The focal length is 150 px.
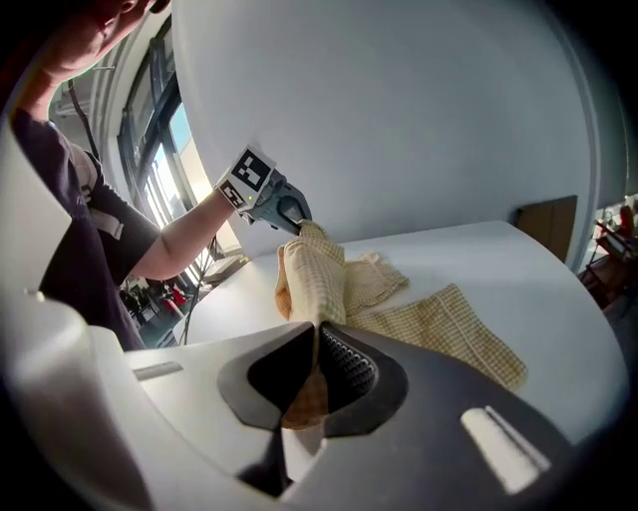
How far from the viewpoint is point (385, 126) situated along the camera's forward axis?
16.08 inches

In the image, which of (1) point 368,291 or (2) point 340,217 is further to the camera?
(2) point 340,217

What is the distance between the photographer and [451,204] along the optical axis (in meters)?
0.454

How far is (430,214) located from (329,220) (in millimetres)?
411

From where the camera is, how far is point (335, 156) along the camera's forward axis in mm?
511

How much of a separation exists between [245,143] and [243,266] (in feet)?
2.192

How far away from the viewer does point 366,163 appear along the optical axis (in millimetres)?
491

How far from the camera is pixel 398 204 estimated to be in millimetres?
522

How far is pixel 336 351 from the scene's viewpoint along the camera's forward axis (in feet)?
0.265

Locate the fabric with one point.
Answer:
(310, 274)

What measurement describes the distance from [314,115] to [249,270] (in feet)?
2.472

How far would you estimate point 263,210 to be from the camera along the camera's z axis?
0.853 ft

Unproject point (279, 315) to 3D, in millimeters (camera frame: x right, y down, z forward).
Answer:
(-91, 152, 328)

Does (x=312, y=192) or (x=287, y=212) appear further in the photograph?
(x=312, y=192)

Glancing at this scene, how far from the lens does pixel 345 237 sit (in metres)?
0.655

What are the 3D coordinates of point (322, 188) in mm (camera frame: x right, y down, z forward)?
(14, -253, 586)

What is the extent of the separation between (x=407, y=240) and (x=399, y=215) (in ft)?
0.488

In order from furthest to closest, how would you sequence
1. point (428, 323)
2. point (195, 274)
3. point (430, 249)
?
point (195, 274) → point (430, 249) → point (428, 323)
